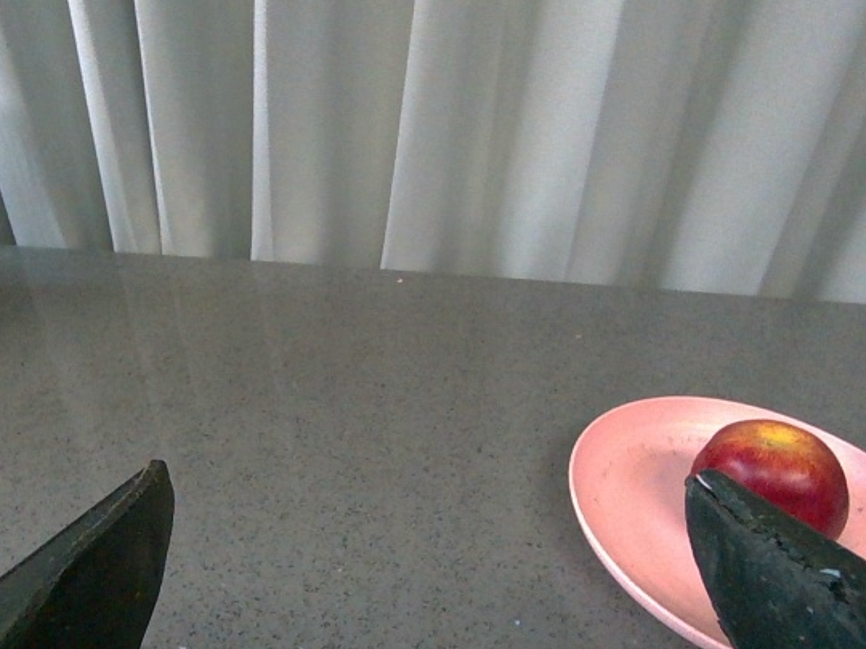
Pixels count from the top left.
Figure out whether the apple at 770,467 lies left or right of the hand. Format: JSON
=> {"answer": "right"}
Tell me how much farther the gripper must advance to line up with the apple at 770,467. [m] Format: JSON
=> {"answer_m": 0.204}
